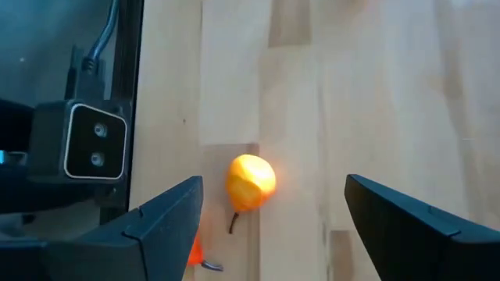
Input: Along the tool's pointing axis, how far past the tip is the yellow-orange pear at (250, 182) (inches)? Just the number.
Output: 1.1
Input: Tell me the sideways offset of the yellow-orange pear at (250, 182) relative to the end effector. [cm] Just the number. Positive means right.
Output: -1.3
